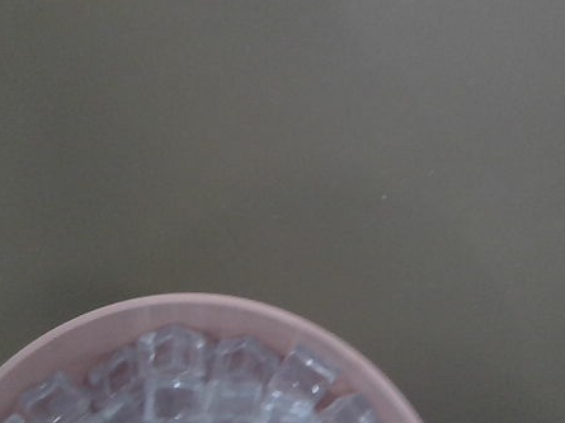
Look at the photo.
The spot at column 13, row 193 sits 33.2 cm from the camera.
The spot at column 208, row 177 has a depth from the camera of 33.8 cm.
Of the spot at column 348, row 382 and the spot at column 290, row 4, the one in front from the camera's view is the spot at column 348, row 382.
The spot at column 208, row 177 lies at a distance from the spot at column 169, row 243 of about 4.4 cm.
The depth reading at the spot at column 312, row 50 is 36.1 cm.
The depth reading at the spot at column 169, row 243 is 32.8 cm.
